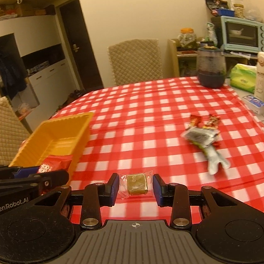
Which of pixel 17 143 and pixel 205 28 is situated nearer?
pixel 17 143

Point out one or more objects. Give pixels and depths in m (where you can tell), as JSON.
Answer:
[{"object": "clear-wrapped brown square snack", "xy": [137, 184]}, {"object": "tray", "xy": [86, 121], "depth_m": 0.395}]

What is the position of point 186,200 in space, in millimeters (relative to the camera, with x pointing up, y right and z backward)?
(-36, 29, -72)

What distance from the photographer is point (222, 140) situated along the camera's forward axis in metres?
0.323

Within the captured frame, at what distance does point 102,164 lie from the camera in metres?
0.348

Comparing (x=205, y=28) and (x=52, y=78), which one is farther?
(x=52, y=78)

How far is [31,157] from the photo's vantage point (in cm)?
38.7

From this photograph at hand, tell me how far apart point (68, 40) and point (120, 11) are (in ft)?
7.224

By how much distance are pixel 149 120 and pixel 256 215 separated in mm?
409

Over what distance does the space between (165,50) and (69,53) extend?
7.941 feet

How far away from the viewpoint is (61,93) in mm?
2687

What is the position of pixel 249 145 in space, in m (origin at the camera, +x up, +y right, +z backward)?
(-0.027, 0.277, -0.287)

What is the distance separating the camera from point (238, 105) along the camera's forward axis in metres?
0.410

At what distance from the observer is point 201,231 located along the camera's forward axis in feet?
0.152

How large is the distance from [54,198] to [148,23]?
1518 mm

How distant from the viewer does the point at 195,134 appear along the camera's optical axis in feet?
1.047

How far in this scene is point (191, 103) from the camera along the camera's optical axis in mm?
487

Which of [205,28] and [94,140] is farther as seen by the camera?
[205,28]
